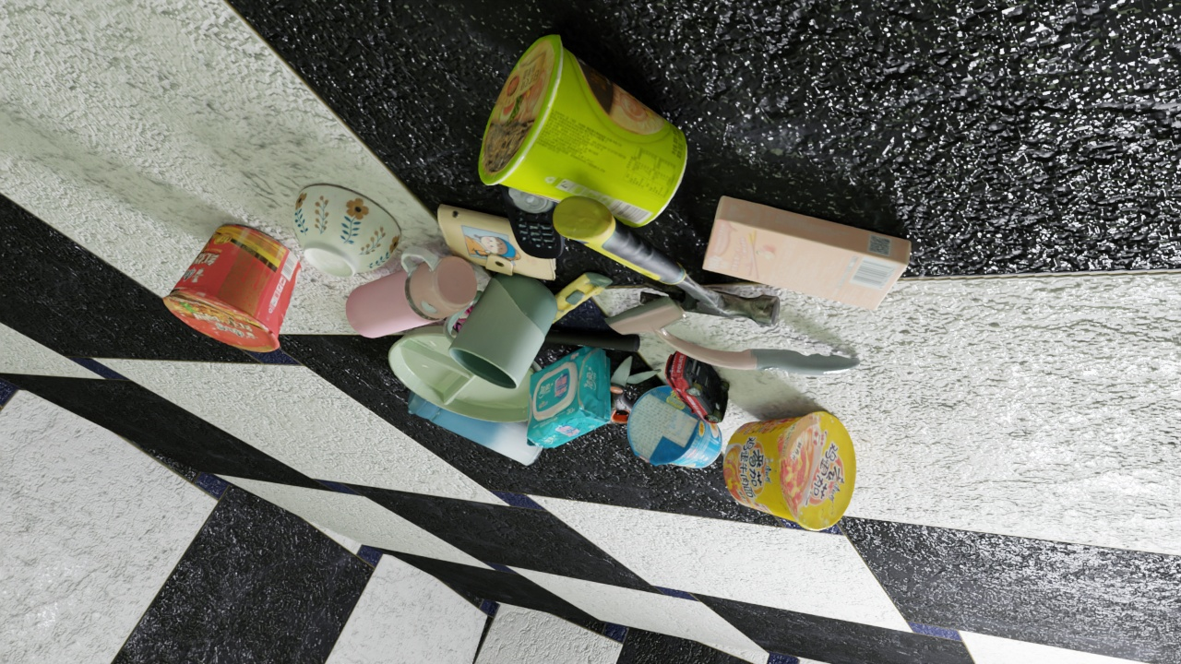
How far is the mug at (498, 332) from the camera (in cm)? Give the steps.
Edges: (534, 279), (478, 376)
Actual span across the line of sight ≈ 12.1 cm
Span in pixels = sqrt((534 - 478)^2 + (376 - 279)^2) = 112 px
Focal length ≈ 850 px
Distance = focal length * actual span / span in pixels = 850 * 12.1 / 112 = 91.8 cm
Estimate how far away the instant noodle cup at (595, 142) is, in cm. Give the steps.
Edges: (490, 112), (686, 167)
Actual span across the line of sight ≈ 14.6 cm
Span in pixels = sqrt((686 - 490)^2 + (167 - 112)^2) = 204 px
Distance = focal length * actual span / span in pixels = 850 * 14.6 / 204 = 60.8 cm
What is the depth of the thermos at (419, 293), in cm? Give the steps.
Edges: (345, 309), (475, 272)
Actual span across the line of sight ≈ 14.9 cm
Span in pixels = sqrt((475 - 345)^2 + (309 - 272)^2) = 135 px
Distance = focal length * actual span / span in pixels = 850 * 14.9 / 135 = 93.8 cm
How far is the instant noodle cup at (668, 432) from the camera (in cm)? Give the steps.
Edges: (626, 432), (721, 432)
Actual span across the line of sight ≈ 12.0 cm
Span in pixels = 721 - 626 = 95 px
Distance = focal length * actual span / span in pixels = 850 * 12.0 / 95 = 107.4 cm
